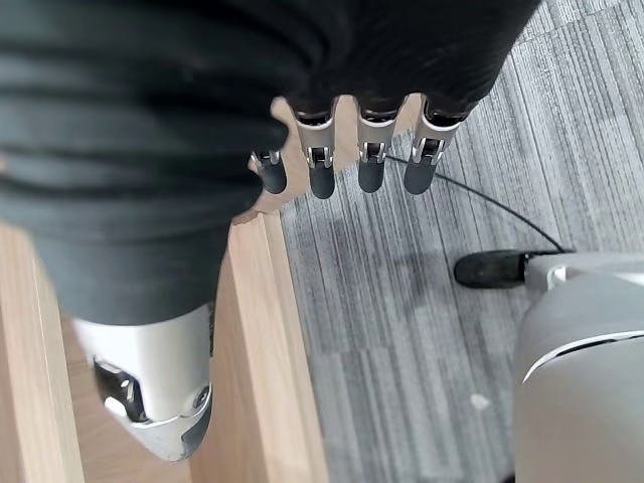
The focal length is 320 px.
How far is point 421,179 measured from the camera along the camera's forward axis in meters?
0.174

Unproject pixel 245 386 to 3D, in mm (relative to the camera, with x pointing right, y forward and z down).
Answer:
(-132, 706, 288)

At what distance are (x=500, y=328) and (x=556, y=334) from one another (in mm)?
462

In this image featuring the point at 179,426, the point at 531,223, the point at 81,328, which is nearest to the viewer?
the point at 81,328

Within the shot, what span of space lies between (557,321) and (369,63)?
0.174m

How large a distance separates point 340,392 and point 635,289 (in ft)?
1.917

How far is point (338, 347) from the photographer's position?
68.7cm

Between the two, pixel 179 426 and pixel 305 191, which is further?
pixel 305 191

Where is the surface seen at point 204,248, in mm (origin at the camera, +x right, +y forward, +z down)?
(-20, 63, -2)

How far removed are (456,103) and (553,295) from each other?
180 mm

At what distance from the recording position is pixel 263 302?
69.1cm

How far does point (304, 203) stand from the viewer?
0.727m

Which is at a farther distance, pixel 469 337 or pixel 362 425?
pixel 362 425

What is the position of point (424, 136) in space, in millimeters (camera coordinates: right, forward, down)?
(54, 143, -54)

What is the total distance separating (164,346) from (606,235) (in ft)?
2.185

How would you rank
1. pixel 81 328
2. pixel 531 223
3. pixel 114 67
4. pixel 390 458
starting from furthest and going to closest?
pixel 390 458 → pixel 531 223 → pixel 81 328 → pixel 114 67

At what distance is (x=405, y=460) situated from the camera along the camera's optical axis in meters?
0.622

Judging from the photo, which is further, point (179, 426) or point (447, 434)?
point (447, 434)

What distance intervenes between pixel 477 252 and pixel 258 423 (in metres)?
0.565

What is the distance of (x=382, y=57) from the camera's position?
7.0 centimetres

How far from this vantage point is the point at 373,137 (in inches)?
5.99

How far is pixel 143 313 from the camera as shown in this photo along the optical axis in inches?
2.41

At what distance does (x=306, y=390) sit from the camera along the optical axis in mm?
690
